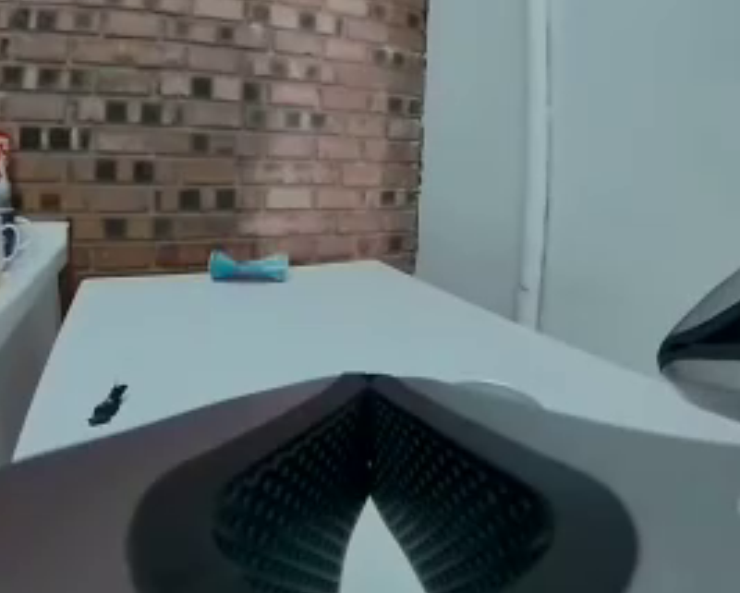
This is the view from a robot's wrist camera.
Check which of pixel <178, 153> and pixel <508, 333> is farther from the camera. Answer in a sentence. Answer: I think pixel <178, 153>.
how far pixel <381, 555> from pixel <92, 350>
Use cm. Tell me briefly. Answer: About 39.0 centimeters.
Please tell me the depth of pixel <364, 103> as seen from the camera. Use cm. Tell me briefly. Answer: Close to 94.2 centimeters.
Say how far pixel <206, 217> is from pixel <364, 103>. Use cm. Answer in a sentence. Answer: It comes to 46.7 centimeters.
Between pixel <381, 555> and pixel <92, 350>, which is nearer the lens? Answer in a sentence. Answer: It's pixel <381, 555>.
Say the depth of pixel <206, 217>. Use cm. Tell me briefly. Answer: Depth: 86.4 centimeters.
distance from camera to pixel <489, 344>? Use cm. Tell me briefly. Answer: Roughly 55.2 centimeters.
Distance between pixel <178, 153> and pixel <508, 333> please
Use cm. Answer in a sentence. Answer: The distance is about 71.9 centimeters.
